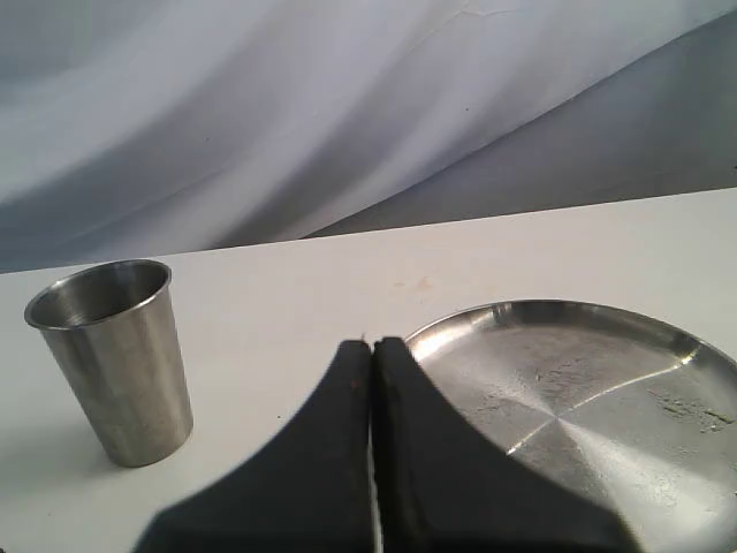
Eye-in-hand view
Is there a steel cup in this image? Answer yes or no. yes
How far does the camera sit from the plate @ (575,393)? 38.3 cm
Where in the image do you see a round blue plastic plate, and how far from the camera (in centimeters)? I don't see a round blue plastic plate.
